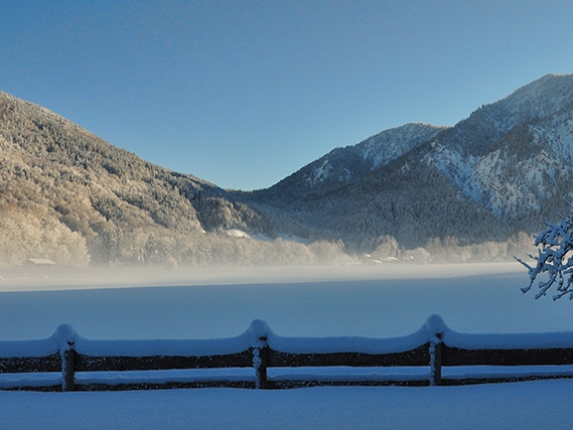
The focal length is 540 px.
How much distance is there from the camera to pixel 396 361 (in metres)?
6.91

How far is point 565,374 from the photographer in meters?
7.35

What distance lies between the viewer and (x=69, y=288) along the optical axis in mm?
56360

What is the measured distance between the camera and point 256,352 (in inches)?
271

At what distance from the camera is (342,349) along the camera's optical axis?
687 centimetres

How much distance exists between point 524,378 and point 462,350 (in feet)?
3.74

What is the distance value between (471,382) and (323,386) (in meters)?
2.01

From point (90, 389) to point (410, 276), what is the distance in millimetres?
72055

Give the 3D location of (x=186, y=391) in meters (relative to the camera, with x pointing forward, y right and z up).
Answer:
(7.00, -1.29, -2.27)

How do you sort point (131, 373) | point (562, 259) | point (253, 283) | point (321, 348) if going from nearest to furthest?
point (321, 348) → point (131, 373) → point (562, 259) → point (253, 283)

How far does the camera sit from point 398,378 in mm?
7224

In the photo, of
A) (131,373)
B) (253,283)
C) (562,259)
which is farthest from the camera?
(253,283)

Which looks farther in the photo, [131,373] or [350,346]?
[131,373]

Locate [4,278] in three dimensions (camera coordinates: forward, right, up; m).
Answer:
(76.86, -40.02, -8.98)

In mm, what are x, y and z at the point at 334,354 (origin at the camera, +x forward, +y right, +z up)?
(6891, 616, -1779)

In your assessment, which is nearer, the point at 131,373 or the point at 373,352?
the point at 373,352

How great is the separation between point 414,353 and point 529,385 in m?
1.58

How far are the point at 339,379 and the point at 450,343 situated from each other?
1.53m

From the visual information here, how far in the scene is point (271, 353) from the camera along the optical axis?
694cm

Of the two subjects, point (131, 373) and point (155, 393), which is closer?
point (155, 393)

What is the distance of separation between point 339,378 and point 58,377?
149 inches

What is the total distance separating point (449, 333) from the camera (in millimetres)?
6926

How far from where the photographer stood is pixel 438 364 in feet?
22.9
